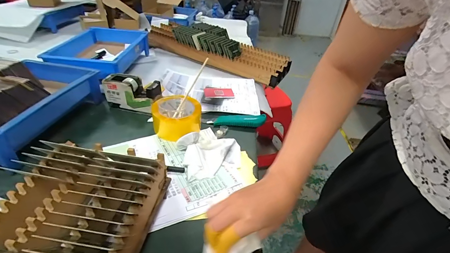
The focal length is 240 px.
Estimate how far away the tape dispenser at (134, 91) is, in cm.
61.6
